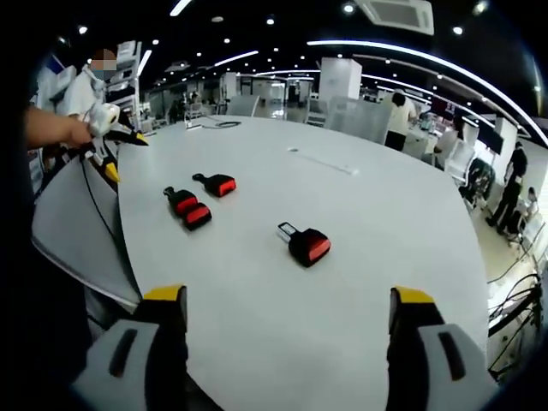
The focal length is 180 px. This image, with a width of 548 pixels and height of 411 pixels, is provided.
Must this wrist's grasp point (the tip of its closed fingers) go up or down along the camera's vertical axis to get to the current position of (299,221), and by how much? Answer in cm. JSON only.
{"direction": "up", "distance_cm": 3.9}

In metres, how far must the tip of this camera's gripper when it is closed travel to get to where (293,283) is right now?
0.107

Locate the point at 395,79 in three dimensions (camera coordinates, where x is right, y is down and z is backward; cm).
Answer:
(392.9, -445.7, -403.5)

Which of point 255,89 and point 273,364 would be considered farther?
point 255,89

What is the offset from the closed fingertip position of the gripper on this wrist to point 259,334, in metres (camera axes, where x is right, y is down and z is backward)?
(-0.027, 0.079, -0.041)

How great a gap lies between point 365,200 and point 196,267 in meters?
0.378

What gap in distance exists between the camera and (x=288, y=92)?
546.2cm

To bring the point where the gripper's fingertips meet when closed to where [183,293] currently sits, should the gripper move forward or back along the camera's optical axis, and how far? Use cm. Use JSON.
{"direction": "back", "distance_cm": 3.2}

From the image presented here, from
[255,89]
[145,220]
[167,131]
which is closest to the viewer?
[145,220]

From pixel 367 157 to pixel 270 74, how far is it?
745.9cm

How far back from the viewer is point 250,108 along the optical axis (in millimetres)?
1567

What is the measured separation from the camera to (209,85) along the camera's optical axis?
17.616ft

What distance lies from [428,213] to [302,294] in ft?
1.370

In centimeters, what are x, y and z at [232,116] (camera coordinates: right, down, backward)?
(-45.9, -88.2, -152.8)

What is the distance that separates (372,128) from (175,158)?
1.070 meters

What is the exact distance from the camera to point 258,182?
0.444 meters

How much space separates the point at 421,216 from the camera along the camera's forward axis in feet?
1.180

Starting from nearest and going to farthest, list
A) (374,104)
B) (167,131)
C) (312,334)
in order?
(312,334)
(374,104)
(167,131)

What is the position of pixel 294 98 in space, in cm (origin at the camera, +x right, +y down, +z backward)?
(46.8, -379.8, -540.2)

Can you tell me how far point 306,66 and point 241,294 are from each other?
7403mm

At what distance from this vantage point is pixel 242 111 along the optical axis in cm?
162.5

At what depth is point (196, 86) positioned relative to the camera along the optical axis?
504.9 cm

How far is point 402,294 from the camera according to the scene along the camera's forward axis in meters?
0.081

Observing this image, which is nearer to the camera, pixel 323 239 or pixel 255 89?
pixel 323 239

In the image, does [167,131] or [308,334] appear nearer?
[308,334]

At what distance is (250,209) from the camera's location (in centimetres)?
35.4

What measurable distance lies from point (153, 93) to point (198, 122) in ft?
18.220
